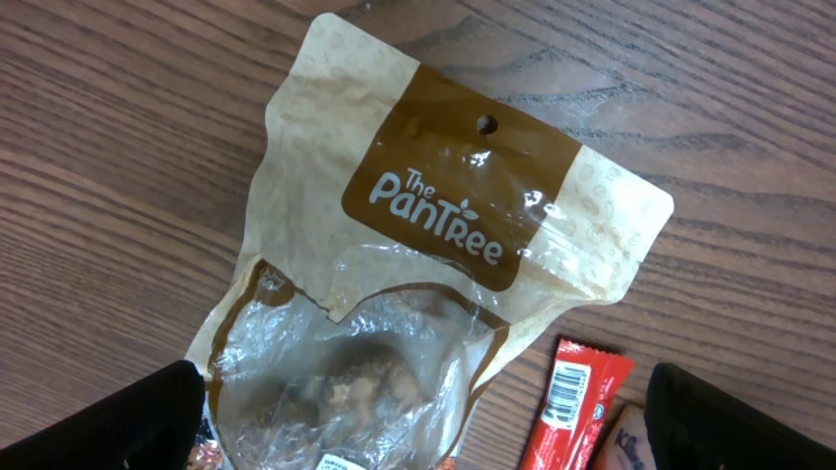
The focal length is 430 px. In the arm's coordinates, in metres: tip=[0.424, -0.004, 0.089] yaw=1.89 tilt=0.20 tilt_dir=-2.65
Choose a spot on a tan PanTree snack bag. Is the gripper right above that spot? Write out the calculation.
Tan PanTree snack bag: at (446, 226)
Spot straight below the gripper: (423, 280)
Error right in the image ≈ 0.008 m
Error up in the image ≈ 0.021 m
Image right, in the arm's axes = (cos(yaw), sin(yaw)) = (cos(1.89), sin(1.89)) = (-0.314, 0.949)
Image up, in the arm's axes = (-sin(yaw), cos(yaw)) = (-0.949, -0.314)
Move = error right × image right + error up × image up = 0.008 × (-0.314, 0.949) + 0.021 × (-0.949, -0.314) = (-0.022, 0.001) m
Goal = tip + move = (0.424, -0.004) + (-0.022, 0.001) = (0.402, -0.003) m
Distance to move = √((-0.022)² + 0.001²) = 0.022 m
Lined up (within 0.02 m)? 0.022 ≥ 0.02, so no
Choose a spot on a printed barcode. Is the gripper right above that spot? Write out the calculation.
Printed barcode: at (570, 376)
Spot straight below the gripper: (423, 280)
Error right in the image ≈ 0.066 m
Error up in the image ≈ -0.052 m
Image right, in the arm's axes = (cos(yaw), sin(yaw)) = (cos(1.89), sin(1.89)) = (-0.314, 0.949)
Image up, in the arm's axes = (-sin(yaw), cos(yaw)) = (-0.949, -0.314)
Move = error right × image right + error up × image up = 0.066 × (-0.314, 0.949) + (-0.052) × (-0.949, -0.314) = (0.029, 0.079) m
Goal = tip + move = (0.424, -0.004) + (0.029, 0.079) = (0.453, 0.075) m
Distance to move = √(0.029² + 0.079²) = 0.084 m
Lined up (within 0.02 m)? 0.084 ≥ 0.02, so no
